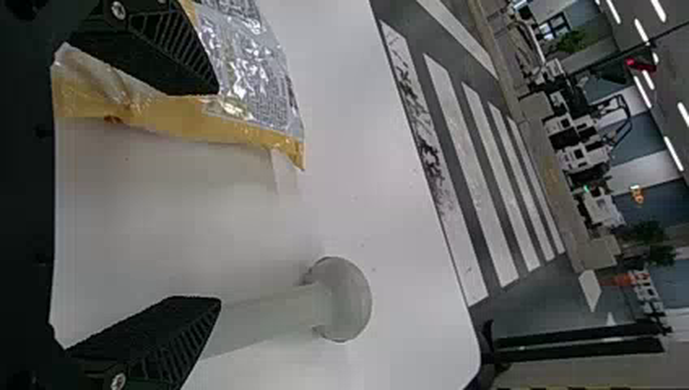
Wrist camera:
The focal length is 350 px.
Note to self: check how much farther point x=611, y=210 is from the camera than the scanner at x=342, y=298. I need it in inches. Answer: Behind the scanner at x=342, y=298, at a greater camera distance, sits point x=611, y=210, by 292.6 inches.
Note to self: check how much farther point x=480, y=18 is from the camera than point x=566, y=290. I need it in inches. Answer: Behind point x=566, y=290, at a greater camera distance, sits point x=480, y=18, by 70.7 inches.
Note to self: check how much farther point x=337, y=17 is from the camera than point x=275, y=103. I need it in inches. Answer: Behind point x=275, y=103, at a greater camera distance, sits point x=337, y=17, by 10.9 inches.
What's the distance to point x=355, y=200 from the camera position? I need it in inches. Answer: The scene depth at point x=355, y=200 is 17.0 inches.
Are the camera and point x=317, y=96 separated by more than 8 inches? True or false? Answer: true
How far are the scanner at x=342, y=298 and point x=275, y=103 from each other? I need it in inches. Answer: The scanner at x=342, y=298 and point x=275, y=103 sit about 6.6 inches from each other.
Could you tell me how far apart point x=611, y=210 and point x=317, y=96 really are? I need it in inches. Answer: Measured point to point, point x=611, y=210 and point x=317, y=96 are 366.3 inches apart.
